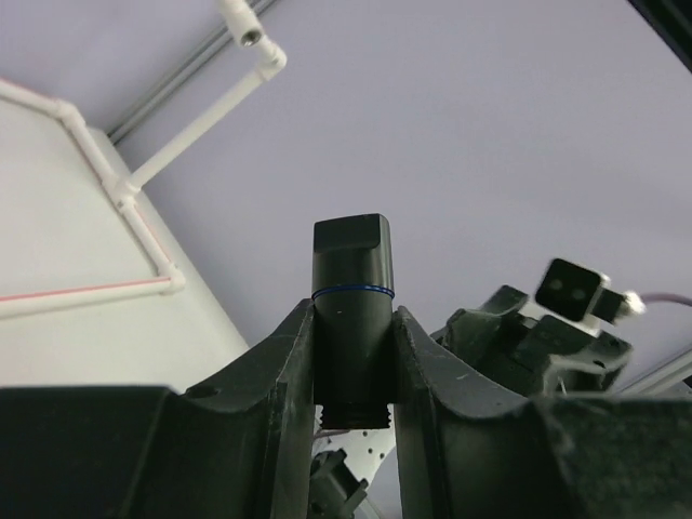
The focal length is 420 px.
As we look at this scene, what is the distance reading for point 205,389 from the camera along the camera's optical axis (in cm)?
7.5

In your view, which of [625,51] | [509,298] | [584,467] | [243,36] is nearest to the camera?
[584,467]

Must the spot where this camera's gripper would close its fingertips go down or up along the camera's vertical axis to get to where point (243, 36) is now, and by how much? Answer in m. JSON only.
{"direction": "up", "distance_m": 0.303}

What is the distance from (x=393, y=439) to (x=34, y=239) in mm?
537

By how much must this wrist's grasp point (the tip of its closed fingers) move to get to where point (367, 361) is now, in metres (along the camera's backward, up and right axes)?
(0.034, -0.009, 0.003)

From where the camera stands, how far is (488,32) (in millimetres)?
772

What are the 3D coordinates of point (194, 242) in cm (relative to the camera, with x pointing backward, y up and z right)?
(-90.8, 3.8, -33.9)

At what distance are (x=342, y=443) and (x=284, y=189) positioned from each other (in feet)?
1.69

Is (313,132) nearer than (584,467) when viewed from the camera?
No

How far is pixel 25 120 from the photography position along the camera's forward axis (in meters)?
0.68

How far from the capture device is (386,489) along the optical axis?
843 millimetres

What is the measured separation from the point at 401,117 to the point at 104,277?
1.909ft

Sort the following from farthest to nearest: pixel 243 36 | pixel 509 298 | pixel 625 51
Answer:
1. pixel 625 51
2. pixel 243 36
3. pixel 509 298

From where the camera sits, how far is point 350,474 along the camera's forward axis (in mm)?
518

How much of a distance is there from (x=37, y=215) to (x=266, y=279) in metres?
0.41

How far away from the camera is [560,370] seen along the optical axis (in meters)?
0.21

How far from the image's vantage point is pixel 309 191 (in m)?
0.85

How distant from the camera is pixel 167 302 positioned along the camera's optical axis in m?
0.70

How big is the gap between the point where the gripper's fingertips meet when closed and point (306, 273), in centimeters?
71.7

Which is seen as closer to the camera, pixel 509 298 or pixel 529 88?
pixel 509 298

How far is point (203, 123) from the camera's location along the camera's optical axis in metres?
0.70

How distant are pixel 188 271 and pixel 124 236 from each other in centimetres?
14.1

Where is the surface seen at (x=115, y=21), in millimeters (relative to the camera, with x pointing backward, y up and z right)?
(-709, 406, -401)

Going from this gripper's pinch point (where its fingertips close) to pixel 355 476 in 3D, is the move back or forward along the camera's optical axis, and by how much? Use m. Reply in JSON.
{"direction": "forward", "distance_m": 0.372}

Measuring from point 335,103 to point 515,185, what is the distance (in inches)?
14.97

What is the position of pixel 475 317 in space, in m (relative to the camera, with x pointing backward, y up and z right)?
(-0.242, -0.033, 0.071)
